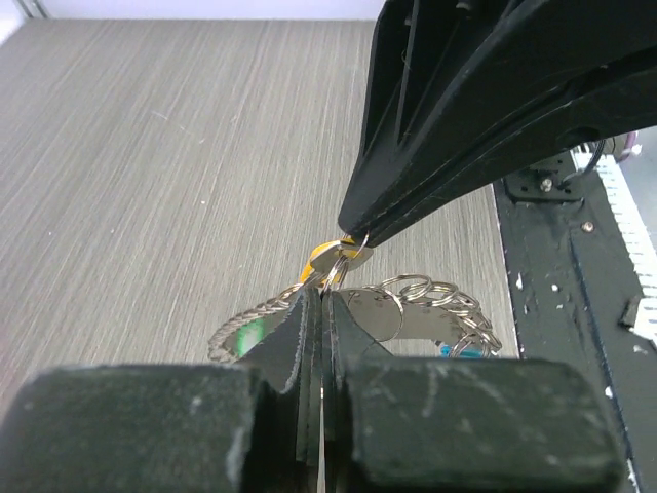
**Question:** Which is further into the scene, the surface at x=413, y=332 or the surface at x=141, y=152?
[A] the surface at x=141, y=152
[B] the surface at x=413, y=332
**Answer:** A

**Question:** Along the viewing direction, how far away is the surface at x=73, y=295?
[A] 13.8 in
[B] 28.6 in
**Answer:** A

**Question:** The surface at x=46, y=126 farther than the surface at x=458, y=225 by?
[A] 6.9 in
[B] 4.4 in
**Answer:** B

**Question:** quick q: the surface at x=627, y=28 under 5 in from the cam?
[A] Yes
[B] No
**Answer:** A

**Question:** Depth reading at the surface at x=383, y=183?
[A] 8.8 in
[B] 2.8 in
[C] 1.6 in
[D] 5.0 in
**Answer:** D

